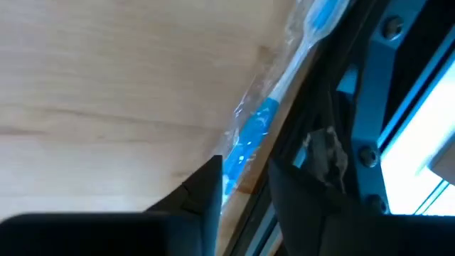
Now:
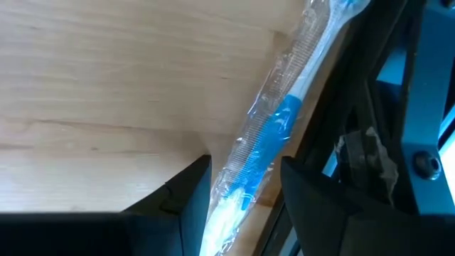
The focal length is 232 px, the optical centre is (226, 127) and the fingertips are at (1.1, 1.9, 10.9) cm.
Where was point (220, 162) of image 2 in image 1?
[207, 152]
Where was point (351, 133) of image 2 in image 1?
[316, 130]
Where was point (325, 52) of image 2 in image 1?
[299, 65]
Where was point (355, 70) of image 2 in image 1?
[322, 81]
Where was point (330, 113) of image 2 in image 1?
[302, 114]
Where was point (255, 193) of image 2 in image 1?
[237, 180]
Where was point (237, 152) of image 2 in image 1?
[223, 144]
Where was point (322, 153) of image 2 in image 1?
[294, 147]
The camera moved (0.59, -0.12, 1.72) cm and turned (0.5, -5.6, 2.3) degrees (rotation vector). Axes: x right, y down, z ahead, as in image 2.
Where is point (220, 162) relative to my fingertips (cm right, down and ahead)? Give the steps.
Match in image 1: (207, 152)
Lens distortion: small
Corrected for the turn = (207, 152) rotated by (-0.5, 5.6, -2.3) degrees = (231, 154)
Parallax in x = 231 - 220 = 11 px
Pixels from centre = 231 - 226 = 5 px
Depth = (focal length * move right - pixels from centre * move ahead) / parallax = (232 * 0.59 - 5 * 1.72) / 11 = (136.88 - 8.6) / 11 = 128.28 / 11 = 11.7 cm
Right of the camera = (x - centre x) * depth / focal length = (220 - 226) * 11.7 / 232 = -0.3 cm
Down from the camera = (y - centre y) * depth / focal length = (162 - 127) * 11.7 / 232 = 1.8 cm
From the fingertips = (right, down, depth) - fingertips = (-0.3, 1.8, 11.7) - (1.1, 1.9, 10.9) = (-1.4, -0.1, 0.8) cm
Between the fingers? maybe
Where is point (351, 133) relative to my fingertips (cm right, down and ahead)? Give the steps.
Match in image 1: (316, 130)
Lens distortion: small
Corrected for the turn = (316, 130) rotated by (-0.5, 5.6, -2.3) degrees = (343, 128)
Parallax in x = 343 - 351 = -8 px, too small to triangulate
Depth by eye ~ 9.0 cm
Right of the camera = (x - centre x) * depth / focal length = (351 - 226) * 9.0 / 232 = 4.8 cm
Down from the camera = (y - centre y) * depth / focal length = (133 - 127) * 9.0 / 232 = 0.2 cm
From the fingertips = (right, down, depth) - fingertips = (4.8, 0.2, 9.0) - (1.1, 1.9, 10.9) = (3.7, -1.7, -1.9) cm
Between the fingers? no
